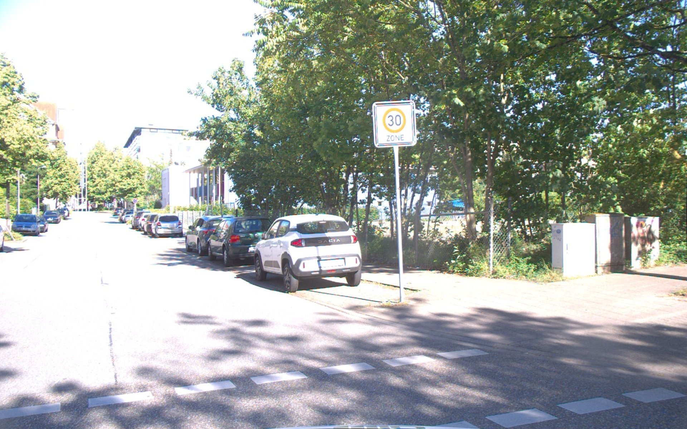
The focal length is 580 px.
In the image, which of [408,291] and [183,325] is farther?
[408,291]

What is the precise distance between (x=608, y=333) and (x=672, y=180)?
715cm

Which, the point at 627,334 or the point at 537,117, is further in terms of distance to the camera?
the point at 537,117

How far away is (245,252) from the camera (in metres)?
17.2

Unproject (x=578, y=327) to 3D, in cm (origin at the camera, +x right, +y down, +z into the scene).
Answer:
(290, 140, 728)

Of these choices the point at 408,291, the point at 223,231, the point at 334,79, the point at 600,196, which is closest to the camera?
the point at 408,291

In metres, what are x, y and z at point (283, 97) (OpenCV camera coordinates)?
(-2.62, -4.32, 23.12)

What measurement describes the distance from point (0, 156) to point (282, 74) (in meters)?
11.6

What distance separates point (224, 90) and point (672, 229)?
21.1m

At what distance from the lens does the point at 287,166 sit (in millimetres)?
23928

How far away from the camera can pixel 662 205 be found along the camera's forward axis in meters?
12.8

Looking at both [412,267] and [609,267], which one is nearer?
[609,267]

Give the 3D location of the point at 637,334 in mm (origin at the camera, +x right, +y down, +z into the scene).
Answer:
(3433, 1406, 6873)

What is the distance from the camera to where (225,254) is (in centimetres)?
1753

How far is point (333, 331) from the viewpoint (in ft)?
24.5

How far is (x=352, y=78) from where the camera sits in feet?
54.6

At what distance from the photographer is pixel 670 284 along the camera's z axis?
969cm

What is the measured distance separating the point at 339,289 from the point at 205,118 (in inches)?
815

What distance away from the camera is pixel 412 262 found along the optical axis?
49.4ft

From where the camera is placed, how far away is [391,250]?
1642 centimetres

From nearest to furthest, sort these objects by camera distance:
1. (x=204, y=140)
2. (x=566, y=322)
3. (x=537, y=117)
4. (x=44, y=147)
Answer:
(x=566, y=322) < (x=537, y=117) < (x=204, y=140) < (x=44, y=147)

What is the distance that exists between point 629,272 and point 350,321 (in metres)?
6.20

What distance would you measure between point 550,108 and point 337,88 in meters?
5.87
